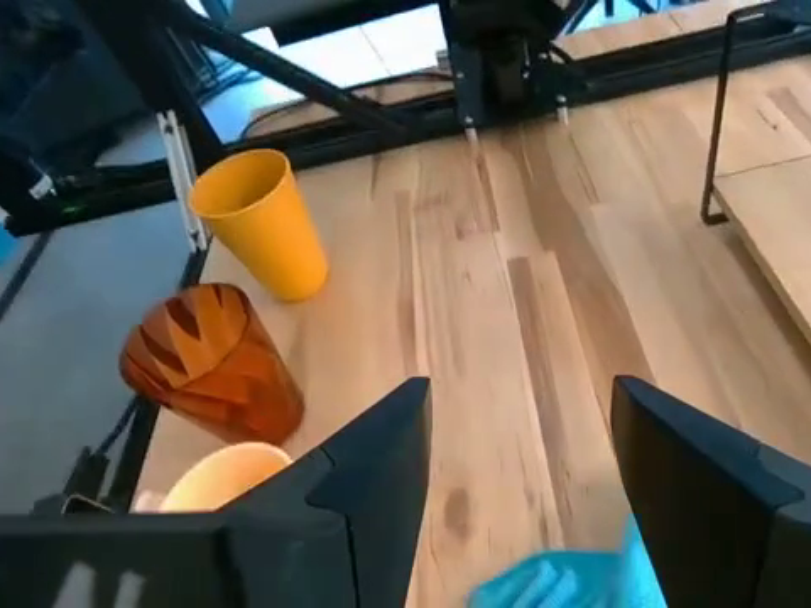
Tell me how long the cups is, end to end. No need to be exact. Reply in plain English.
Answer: Roughly 14 cm at its longest.
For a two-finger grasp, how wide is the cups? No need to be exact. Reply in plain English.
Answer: About 8 cm, judging by the image.
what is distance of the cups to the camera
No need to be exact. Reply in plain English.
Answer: That's 44 cm.
